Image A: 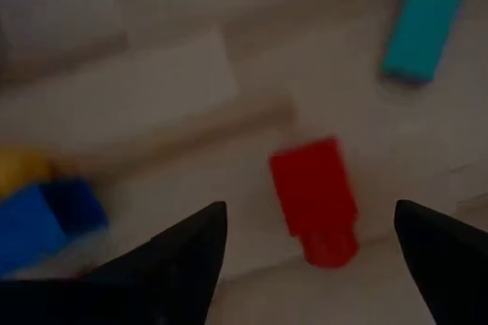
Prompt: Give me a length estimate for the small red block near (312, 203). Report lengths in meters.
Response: 0.058 metres

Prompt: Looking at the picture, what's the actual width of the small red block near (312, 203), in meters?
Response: 0.031 metres

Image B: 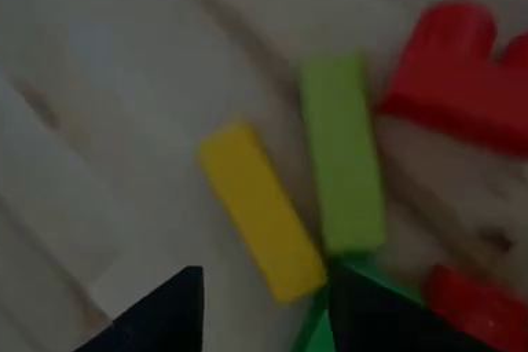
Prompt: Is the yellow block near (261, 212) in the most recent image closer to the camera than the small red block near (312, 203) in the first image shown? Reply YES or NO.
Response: NO

